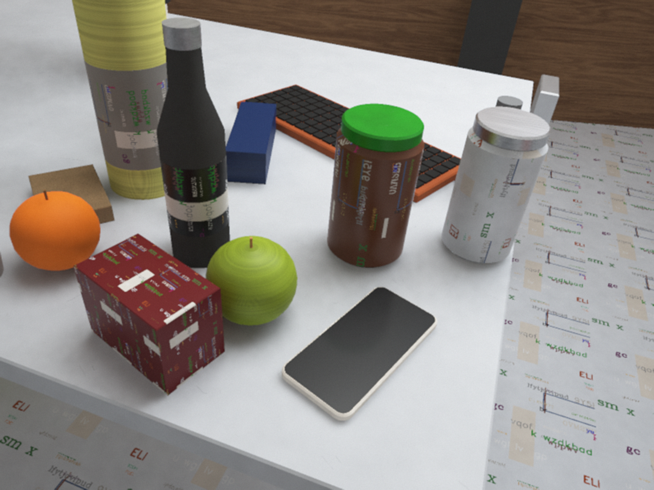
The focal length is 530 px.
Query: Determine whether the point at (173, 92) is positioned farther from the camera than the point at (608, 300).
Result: no
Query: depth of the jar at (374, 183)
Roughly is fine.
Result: approximately 19 in
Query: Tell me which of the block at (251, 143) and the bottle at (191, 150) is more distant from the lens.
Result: the block
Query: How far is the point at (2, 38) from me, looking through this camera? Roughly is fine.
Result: approximately 40 in
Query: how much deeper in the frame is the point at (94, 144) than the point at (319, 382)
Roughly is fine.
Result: approximately 12 in
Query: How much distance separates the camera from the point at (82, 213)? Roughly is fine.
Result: approximately 19 in
